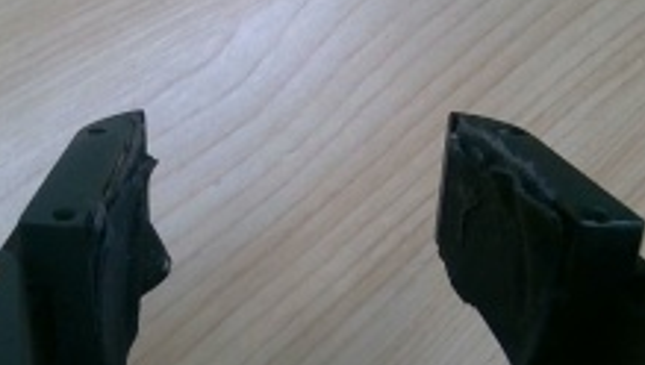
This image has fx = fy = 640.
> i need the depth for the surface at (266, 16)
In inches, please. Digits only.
6.8
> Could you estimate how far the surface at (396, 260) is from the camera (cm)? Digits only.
16.7
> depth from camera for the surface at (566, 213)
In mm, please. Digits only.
78
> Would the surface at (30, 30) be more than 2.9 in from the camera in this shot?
yes
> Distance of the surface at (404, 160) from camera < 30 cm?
yes
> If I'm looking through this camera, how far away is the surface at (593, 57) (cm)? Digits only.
20.4
